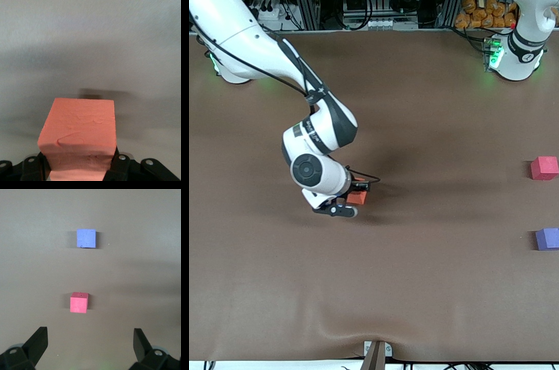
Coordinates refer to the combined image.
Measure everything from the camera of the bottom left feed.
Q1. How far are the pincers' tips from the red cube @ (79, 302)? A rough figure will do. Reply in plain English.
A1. Around 377 mm to the red cube @ (79, 302).

